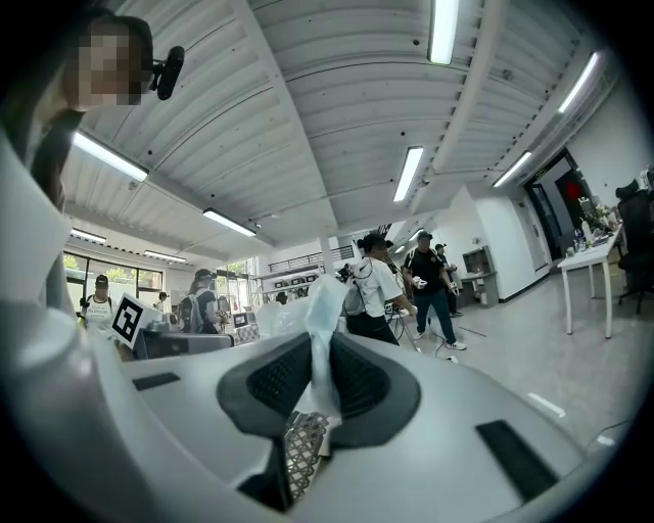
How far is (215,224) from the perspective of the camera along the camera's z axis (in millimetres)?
2804

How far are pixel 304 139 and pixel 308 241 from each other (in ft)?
9.412

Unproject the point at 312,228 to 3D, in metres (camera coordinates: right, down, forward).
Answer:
(-0.352, -0.767, 3.909)

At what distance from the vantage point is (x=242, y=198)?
2.355 meters

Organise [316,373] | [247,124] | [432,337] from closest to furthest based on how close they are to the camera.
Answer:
[316,373], [247,124], [432,337]

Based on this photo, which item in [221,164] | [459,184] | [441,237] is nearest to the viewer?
[221,164]

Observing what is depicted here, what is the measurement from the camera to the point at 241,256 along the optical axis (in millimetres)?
4394

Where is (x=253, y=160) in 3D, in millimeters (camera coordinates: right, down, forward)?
(-936, -1268, 1709)

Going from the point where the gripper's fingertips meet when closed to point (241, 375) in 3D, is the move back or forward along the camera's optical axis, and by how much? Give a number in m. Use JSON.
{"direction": "back", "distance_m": 0.056}

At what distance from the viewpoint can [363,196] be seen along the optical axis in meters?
2.967

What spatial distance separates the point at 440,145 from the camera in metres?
1.702

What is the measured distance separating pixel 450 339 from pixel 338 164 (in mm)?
2943

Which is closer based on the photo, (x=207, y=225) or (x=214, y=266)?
(x=207, y=225)

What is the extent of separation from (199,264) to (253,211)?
3.533m

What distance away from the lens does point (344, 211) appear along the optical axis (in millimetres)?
3480

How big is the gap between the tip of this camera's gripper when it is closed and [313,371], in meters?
0.029

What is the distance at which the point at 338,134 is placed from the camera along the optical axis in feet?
5.157

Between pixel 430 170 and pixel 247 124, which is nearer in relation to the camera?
pixel 247 124

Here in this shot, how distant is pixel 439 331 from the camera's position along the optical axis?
214.4cm

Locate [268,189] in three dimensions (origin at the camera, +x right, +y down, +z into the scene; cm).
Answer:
(-93.7, -111.8, 230.5)

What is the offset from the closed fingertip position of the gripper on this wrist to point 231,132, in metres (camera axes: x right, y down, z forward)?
(-1.022, -1.427, 1.137)

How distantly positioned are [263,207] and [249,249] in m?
2.061

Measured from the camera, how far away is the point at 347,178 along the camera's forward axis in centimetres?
240.1

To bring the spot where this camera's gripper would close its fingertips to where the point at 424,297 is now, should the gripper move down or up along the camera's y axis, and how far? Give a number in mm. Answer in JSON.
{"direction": "down", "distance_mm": 506}

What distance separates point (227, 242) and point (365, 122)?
403.6cm

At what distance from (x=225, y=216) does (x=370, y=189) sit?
2.612 m

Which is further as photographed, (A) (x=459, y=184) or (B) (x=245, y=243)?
(B) (x=245, y=243)
